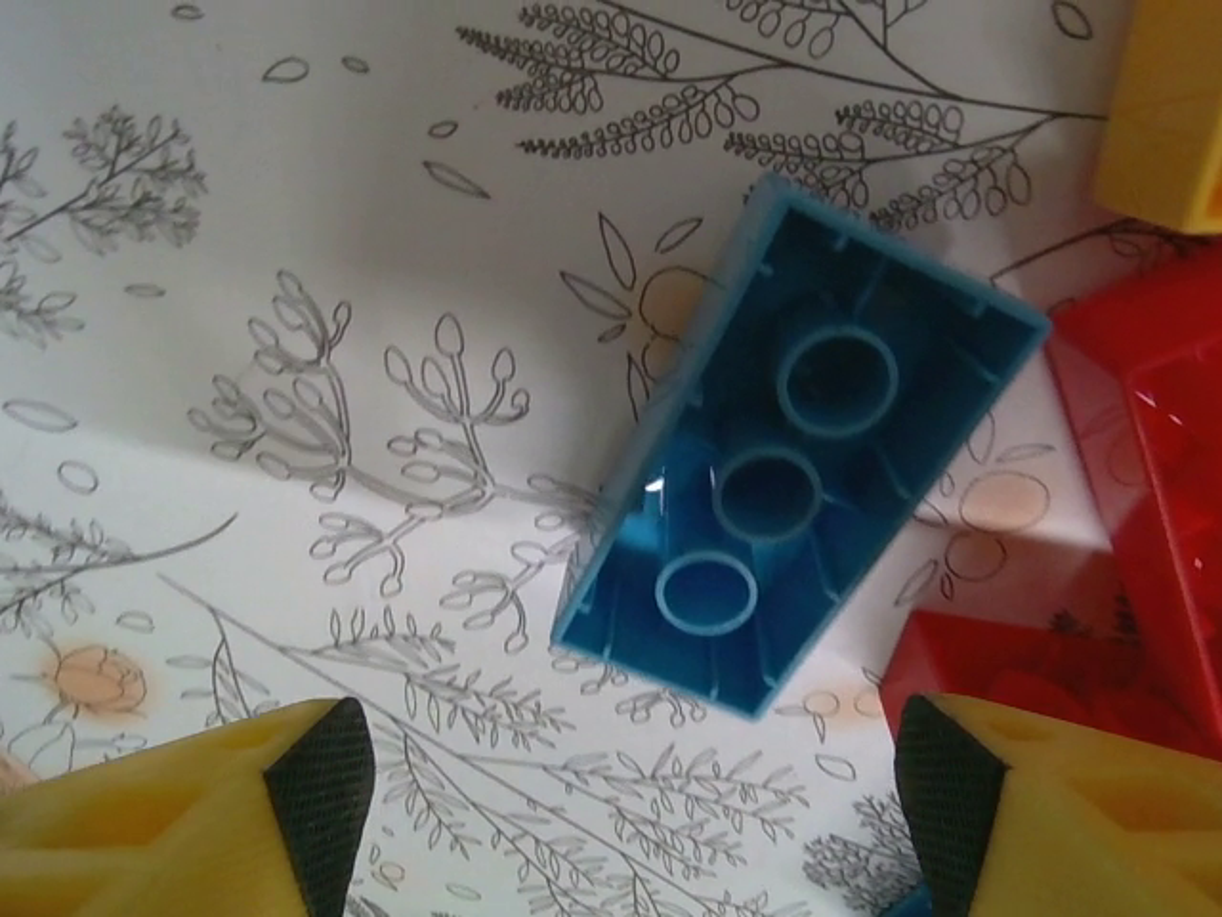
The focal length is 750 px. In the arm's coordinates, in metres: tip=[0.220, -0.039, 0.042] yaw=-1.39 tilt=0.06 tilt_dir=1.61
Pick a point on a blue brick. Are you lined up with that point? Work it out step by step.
Blue brick: pixel (802, 469)
Where the gripper would land: (635, 678)
Offset right in the image ≈ 0.020 m
Offset up in the image ≈ 0.032 m
Image right, in the arm's axes = (cos(yaw), sin(yaw)) = (cos(-1.39), sin(-1.39)) = (0.180, -0.984)
Image up, in the arm's axes = (-sin(yaw), cos(yaw)) = (0.984, 0.180)
Move = offset right · image right + offset up · image up = 0.020 · (0.180, -0.984) + 0.032 · (0.984, 0.180) = (0.035, -0.014) m
Goal = tip + move = (0.220, -0.039) + (0.035, -0.014) = (0.255, -0.053) m
Distance to move = √(0.035² + (-0.014)²) = 0.038 m
Lined up (within 0.02 m)? 0.038 ≥ 0.02, so no
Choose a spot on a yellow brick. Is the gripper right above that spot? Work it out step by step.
Yellow brick: pixel (1169, 115)
Where the gripper would land: (635, 678)
Offset right in the image ≈ 0.054 m
Offset up in the image ≈ 0.069 m
Image right, in the arm's axes = (cos(yaw), sin(yaw)) = (cos(-1.39), sin(-1.39)) = (0.180, -0.984)
Image up, in the arm's axes = (-sin(yaw), cos(yaw)) = (0.984, 0.180)
Move = offset right · image right + offset up · image up = 0.054 · (0.180, -0.984) + 0.069 · (0.984, 0.180) = (0.078, -0.041) m
Goal = tip + move = (0.220, -0.039) + (0.078, -0.041) = (0.298, -0.080) m
Distance to move = √(0.078² + (-0.041)²) = 0.088 m
Lined up (within 0.02 m)? 0.088 ≥ 0.02, so no
